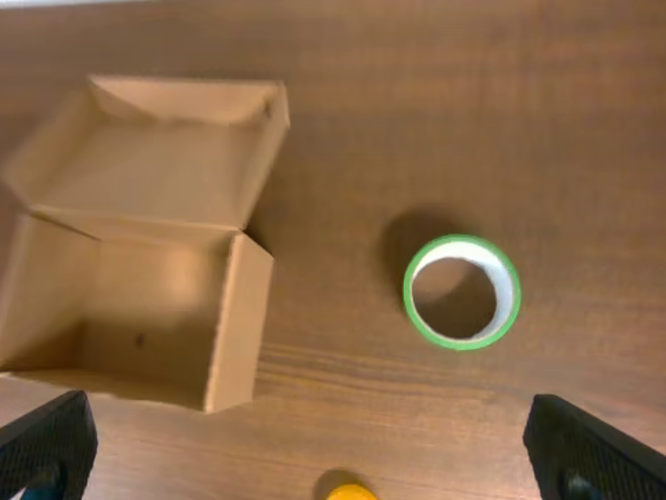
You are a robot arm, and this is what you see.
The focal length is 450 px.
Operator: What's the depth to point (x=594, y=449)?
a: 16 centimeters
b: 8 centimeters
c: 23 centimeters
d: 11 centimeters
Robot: b
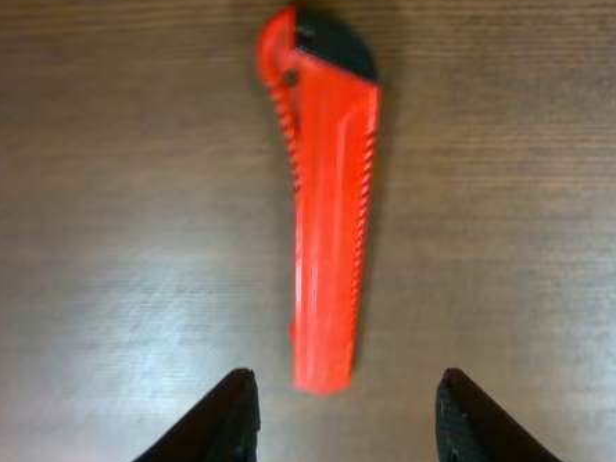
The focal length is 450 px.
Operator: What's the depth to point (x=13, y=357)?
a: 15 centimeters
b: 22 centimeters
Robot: b
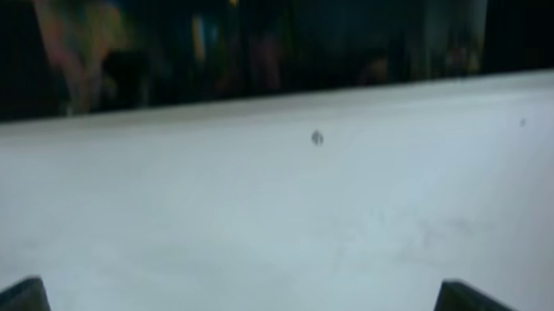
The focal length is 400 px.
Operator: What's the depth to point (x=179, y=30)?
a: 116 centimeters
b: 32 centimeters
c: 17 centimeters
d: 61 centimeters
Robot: d
